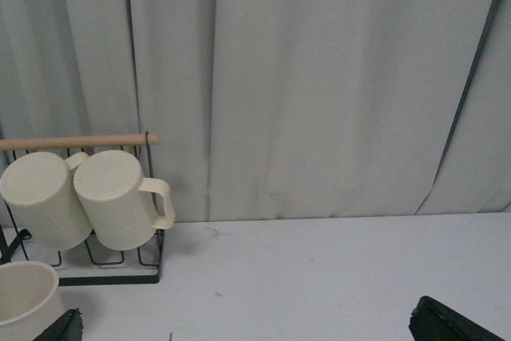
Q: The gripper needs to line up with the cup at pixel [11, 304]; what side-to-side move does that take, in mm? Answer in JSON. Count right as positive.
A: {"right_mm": -210}
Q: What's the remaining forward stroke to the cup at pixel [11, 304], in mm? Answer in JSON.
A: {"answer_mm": 245}
